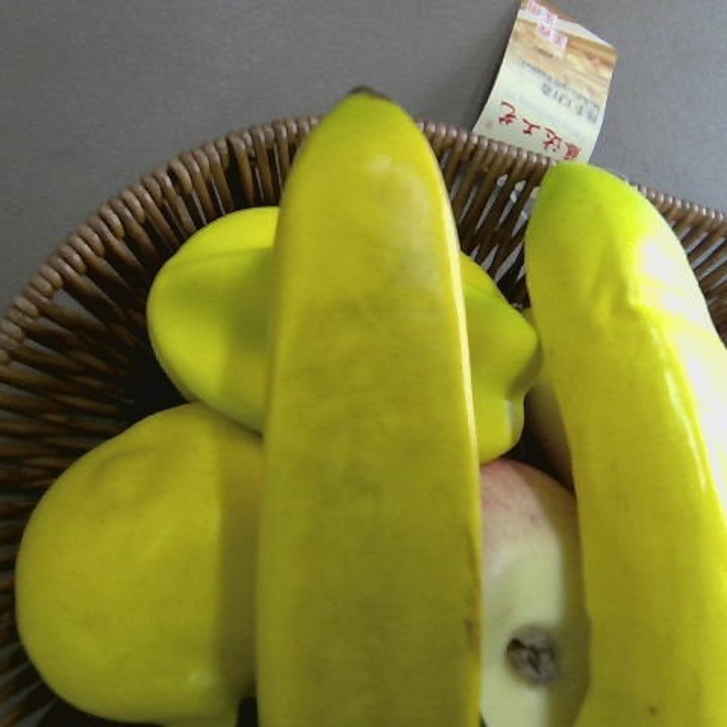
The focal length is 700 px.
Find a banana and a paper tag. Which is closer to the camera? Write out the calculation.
Banana: at (370, 620), depth: about 10.3 cm
Paper tag: at (549, 97), depth: about 24.1 cm
Depths: 10.3 < 24.1
Closer to the camera: banana
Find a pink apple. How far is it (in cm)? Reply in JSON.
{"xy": [535, 639], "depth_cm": 15.6}
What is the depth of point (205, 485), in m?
0.150
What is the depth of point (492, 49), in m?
0.248
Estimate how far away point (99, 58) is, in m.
0.216
